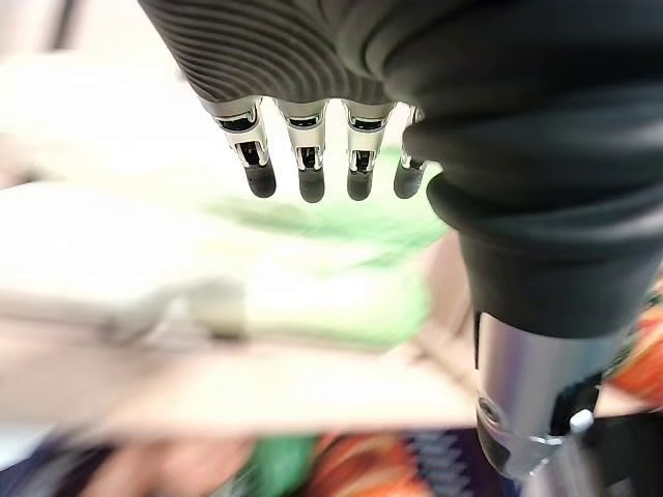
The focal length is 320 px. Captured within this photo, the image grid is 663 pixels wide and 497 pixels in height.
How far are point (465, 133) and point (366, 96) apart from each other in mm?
43

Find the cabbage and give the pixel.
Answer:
(311,296)

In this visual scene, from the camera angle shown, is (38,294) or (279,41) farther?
(38,294)

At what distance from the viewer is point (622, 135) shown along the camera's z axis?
40mm

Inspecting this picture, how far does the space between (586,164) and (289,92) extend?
0.221ft

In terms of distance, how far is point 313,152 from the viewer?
148mm

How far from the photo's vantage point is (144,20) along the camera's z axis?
21.8 centimetres

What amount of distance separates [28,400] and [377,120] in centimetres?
19.4

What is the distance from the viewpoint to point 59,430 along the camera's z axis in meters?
0.141

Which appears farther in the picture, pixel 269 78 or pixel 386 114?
pixel 386 114

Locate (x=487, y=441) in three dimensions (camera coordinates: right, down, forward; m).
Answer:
(0.035, 0.041, 0.077)

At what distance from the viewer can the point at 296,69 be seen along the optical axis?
0.073 meters

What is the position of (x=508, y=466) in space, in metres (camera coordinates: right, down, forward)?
(0.039, 0.046, 0.075)

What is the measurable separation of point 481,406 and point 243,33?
9.3cm

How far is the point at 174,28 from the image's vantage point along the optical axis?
6.3 cm

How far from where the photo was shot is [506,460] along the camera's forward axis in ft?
0.242

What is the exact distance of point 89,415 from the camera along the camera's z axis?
152 millimetres

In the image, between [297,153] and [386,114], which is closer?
[386,114]
